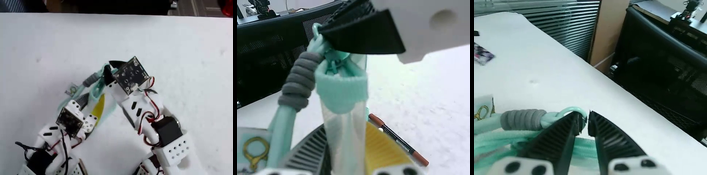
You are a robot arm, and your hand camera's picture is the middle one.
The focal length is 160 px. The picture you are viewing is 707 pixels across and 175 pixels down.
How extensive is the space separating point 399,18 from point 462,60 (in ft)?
1.581

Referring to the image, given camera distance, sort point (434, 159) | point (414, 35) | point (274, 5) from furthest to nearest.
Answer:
point (274, 5) > point (434, 159) > point (414, 35)

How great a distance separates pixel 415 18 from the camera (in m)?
0.079

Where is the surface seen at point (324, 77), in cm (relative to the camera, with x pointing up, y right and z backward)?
(0.6, -1.5, -8.6)

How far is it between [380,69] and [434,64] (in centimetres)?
15.6

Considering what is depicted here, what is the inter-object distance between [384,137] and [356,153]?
2.0cm

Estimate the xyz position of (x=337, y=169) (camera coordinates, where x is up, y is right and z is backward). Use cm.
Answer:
(-4.8, -1.0, -9.9)

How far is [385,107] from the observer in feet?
1.229

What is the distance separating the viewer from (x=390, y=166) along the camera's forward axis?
8.1 cm

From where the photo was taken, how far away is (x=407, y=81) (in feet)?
1.424

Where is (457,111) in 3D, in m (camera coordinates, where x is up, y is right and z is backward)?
(-0.045, 0.206, -0.327)

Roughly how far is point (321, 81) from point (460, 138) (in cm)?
29.1

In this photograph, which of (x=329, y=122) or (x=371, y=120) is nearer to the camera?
(x=329, y=122)

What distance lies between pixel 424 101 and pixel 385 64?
0.669 ft

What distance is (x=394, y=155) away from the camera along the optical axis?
0.085 m

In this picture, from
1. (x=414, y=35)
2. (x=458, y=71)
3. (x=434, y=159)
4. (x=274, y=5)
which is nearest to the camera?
(x=414, y=35)

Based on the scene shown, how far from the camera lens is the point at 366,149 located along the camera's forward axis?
9.5 cm

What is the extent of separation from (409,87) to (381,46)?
33.8cm

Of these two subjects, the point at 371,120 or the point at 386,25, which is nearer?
the point at 386,25

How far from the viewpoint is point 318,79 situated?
0.088 metres

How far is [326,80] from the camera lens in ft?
0.279

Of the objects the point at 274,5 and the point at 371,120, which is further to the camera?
the point at 274,5

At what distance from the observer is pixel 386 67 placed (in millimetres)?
515
